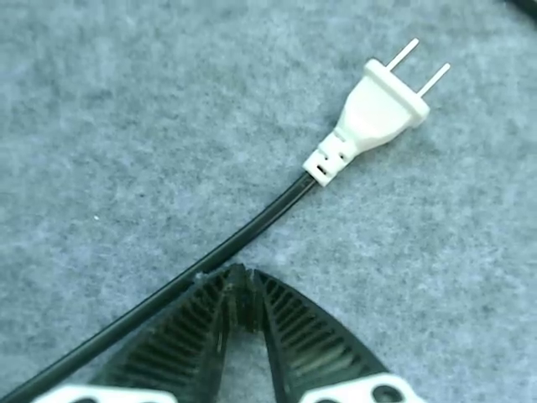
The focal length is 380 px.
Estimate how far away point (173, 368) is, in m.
0.083
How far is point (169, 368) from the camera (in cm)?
8.3
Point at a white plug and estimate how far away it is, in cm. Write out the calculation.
Location: (381, 108)
Edges: (347, 98), (401, 132)
Size in the image = √((401 - 347)² + (132 - 98)²) = 64 px
Actual size ≈ 2.0 cm
Depth = focal length · actual size / size in the image = 380 · 2.0 / 64 = 11.9 cm
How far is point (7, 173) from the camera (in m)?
0.128
